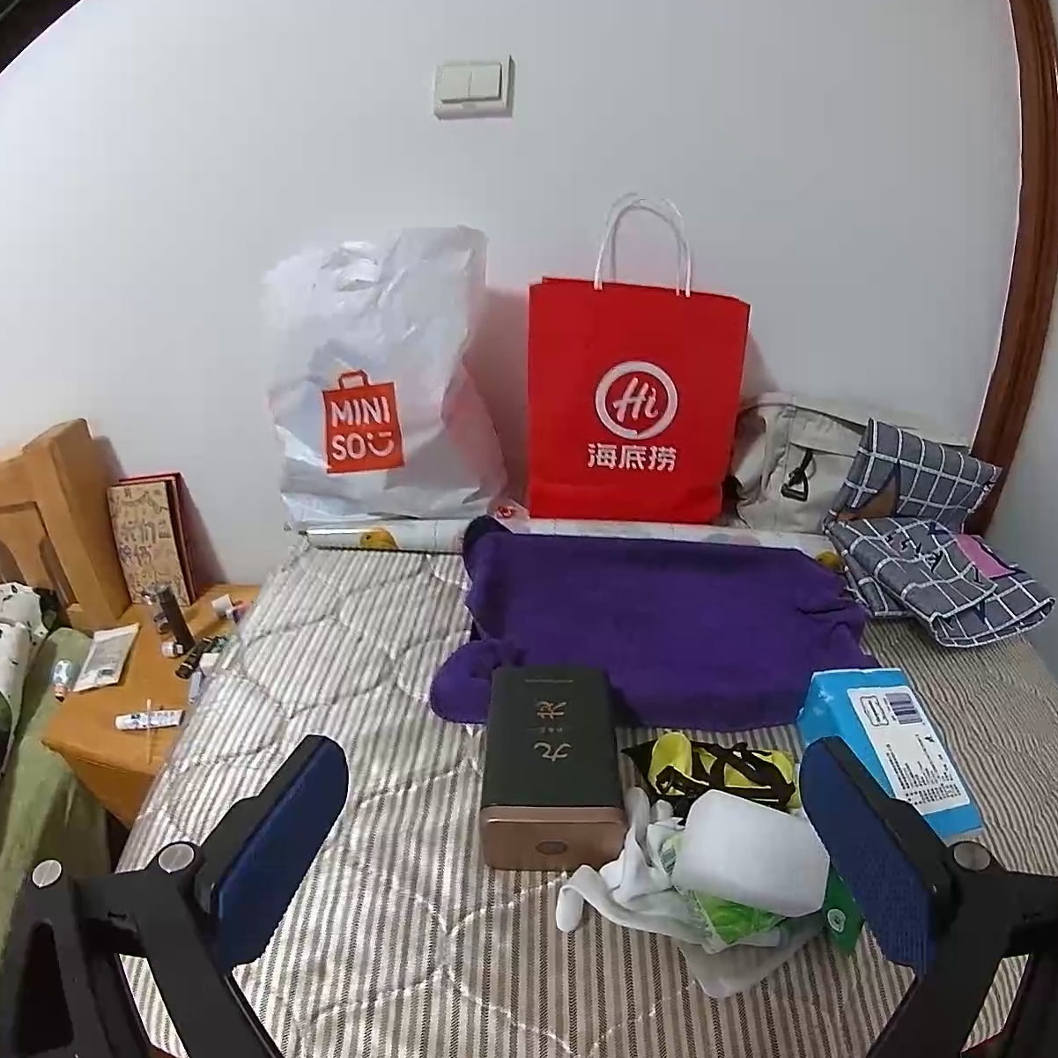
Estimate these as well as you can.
The dark box measures 0.077 m across.
Seen from the camera, the dark box lies at a depth of 0.298 m.
Straight-line distance, the bed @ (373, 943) to the dark box @ (550, 758): 0.157 m.
